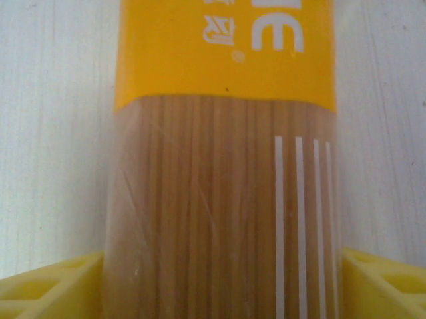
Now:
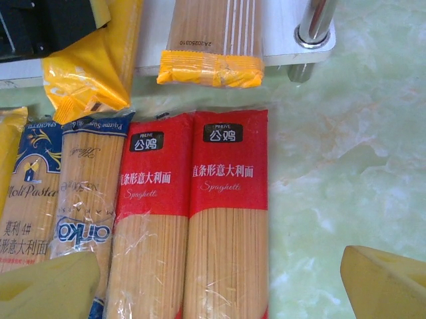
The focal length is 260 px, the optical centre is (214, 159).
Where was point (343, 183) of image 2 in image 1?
out of view
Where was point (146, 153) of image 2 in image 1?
out of view
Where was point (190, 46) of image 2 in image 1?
out of view
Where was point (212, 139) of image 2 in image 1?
out of view
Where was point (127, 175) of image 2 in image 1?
out of view
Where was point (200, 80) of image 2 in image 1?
out of view
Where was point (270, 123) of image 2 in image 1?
out of view
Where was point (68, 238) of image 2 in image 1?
out of view
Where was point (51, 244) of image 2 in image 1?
out of view
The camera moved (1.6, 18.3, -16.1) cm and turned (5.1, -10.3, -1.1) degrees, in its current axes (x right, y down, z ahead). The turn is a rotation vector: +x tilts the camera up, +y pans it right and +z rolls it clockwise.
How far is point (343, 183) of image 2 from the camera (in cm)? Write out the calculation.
In image 1: out of view, so can't triangulate
Depth by eye ≈ 26.0 cm
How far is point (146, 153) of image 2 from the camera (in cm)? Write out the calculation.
In image 1: out of view, so can't triangulate
Depth by eye ≈ 26.2 cm
